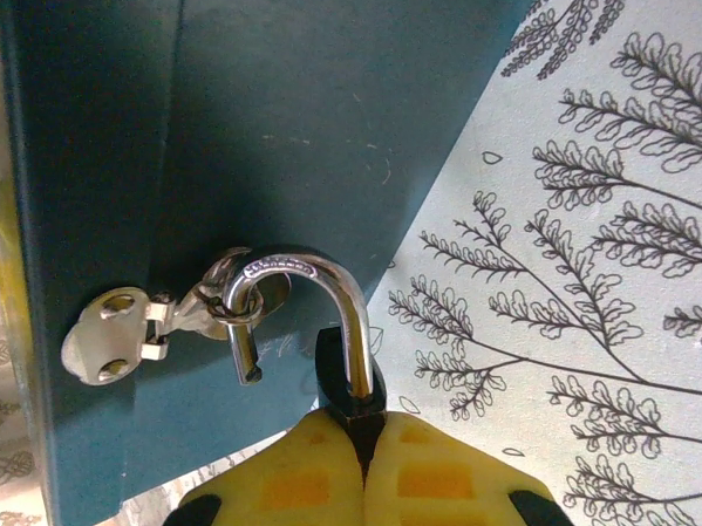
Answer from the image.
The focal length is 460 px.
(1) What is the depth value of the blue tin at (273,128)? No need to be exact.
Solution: Looks like 0.07 m.
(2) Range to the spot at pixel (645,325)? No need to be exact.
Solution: 0.07 m or so.
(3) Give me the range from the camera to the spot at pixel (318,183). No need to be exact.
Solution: It's 0.08 m away.
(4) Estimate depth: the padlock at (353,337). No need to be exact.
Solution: Looks like 0.09 m.
